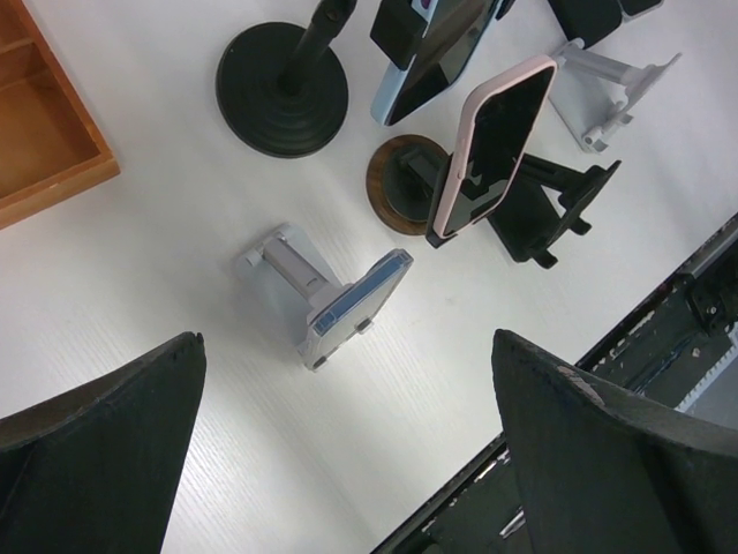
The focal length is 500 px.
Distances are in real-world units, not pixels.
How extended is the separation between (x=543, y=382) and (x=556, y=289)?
0.452 metres

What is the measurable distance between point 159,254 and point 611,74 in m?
0.447

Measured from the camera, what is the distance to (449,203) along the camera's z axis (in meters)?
0.379

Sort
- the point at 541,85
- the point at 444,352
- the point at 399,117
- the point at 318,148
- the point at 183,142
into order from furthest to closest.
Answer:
the point at 444,352
the point at 318,148
the point at 183,142
the point at 541,85
the point at 399,117

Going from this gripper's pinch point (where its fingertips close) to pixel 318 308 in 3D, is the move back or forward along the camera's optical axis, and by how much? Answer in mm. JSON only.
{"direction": "forward", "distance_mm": 203}

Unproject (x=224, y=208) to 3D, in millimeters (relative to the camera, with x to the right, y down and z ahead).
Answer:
(-118, -56, 402)

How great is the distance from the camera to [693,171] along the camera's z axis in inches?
24.18

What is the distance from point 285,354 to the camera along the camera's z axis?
0.420 metres

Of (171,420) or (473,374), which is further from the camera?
(473,374)

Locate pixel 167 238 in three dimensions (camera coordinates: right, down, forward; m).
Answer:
(-0.159, -0.030, 0.386)

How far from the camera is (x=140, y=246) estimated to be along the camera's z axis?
0.378 m

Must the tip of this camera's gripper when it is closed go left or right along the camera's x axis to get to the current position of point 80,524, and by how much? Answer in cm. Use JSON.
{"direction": "left", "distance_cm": 4.0}

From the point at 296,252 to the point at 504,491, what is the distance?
32.1 centimetres

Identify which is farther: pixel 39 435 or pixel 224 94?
pixel 224 94

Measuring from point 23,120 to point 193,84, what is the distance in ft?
0.408

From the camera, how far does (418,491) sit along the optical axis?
46.6 centimetres

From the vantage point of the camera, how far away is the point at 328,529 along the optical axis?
1.416 feet

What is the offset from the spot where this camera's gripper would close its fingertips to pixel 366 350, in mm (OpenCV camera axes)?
(4, 47, 299)

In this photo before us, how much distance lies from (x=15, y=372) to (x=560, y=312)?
49.4 cm

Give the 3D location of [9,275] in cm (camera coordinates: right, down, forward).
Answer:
(-25.7, -0.1, 34.4)

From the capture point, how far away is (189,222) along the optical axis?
1.286 ft

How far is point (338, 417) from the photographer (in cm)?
43.7

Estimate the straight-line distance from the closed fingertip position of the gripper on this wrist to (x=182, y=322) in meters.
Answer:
0.278

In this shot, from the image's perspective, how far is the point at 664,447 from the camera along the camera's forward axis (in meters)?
0.068

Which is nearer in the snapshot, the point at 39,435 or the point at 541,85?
the point at 39,435

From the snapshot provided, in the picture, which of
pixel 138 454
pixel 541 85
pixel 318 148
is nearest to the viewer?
pixel 138 454

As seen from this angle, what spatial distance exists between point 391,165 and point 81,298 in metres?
0.276
